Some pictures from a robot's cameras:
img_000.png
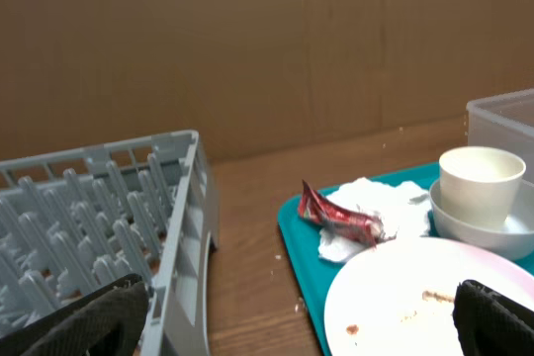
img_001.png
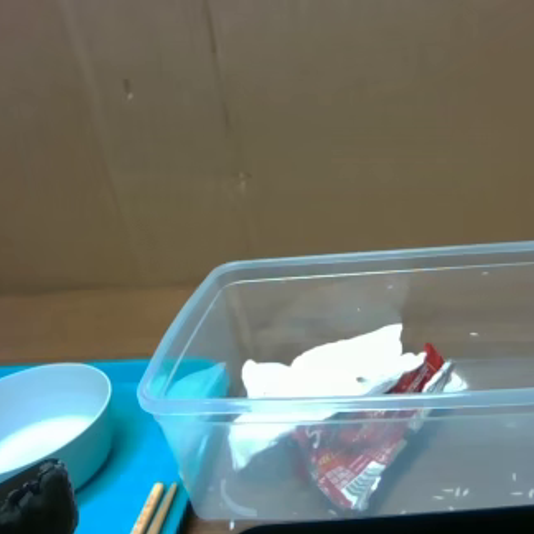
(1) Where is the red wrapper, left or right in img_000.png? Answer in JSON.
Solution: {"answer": "right"}
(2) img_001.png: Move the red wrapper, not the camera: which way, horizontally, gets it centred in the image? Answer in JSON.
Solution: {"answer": "left"}
